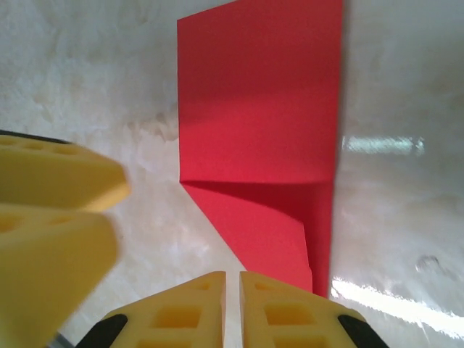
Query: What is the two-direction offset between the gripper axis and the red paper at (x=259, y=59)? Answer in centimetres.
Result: You'd move 1.4 cm to the right and 6.3 cm up.
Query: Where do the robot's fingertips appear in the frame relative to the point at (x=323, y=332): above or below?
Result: In the frame, the robot's fingertips are above the point at (x=323, y=332).
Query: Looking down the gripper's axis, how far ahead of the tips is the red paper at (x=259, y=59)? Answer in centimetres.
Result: Approximately 9.4 cm.
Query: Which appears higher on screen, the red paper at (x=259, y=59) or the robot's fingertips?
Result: The red paper at (x=259, y=59) is higher in the photo.
